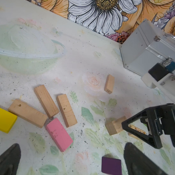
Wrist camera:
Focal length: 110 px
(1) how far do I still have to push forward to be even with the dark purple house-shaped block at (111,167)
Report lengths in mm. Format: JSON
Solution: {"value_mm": 76}
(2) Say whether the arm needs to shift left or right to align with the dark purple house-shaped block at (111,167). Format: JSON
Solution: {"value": "right"}
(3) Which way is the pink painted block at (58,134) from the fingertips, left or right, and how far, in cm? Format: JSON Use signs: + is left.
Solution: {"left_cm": 3}
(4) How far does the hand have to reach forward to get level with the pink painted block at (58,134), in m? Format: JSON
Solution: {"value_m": 0.10}
